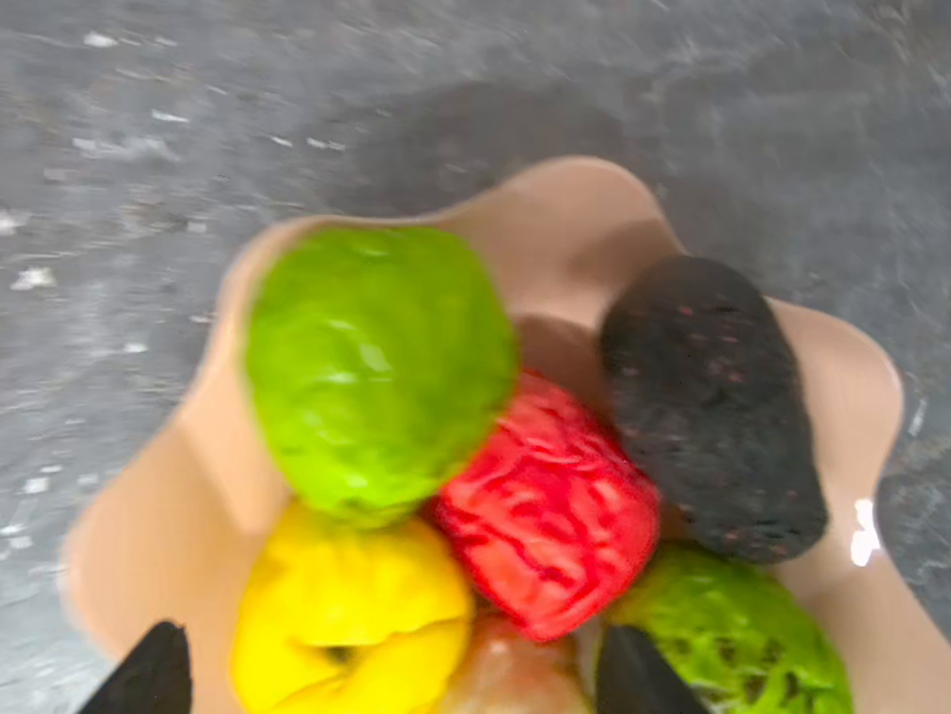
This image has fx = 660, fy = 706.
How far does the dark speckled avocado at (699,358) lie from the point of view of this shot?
17.0 centimeters

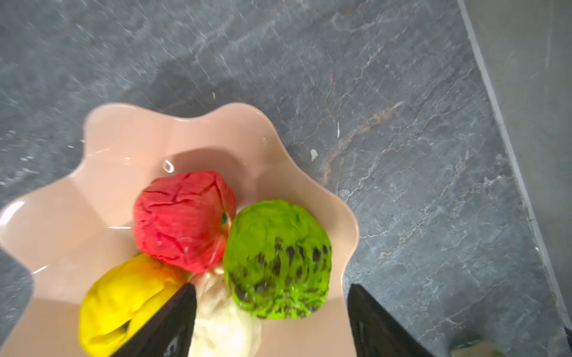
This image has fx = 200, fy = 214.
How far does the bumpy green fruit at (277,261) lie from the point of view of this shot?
11.1 centimeters

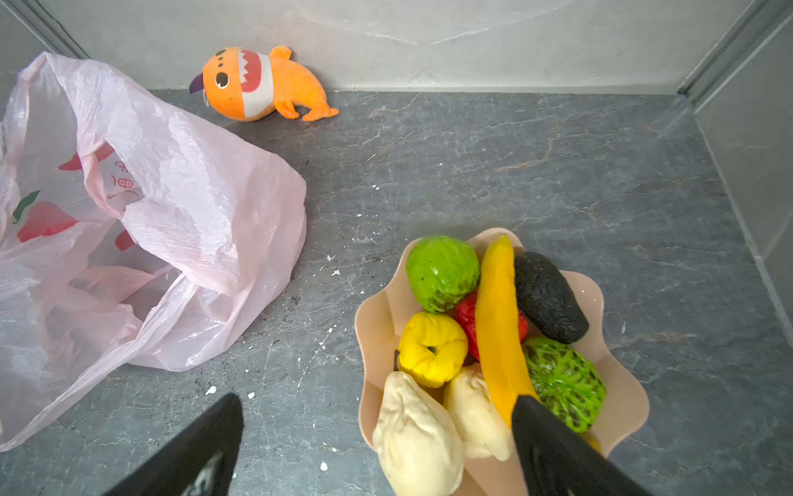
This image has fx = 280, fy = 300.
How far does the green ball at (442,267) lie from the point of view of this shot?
25.9 centimeters

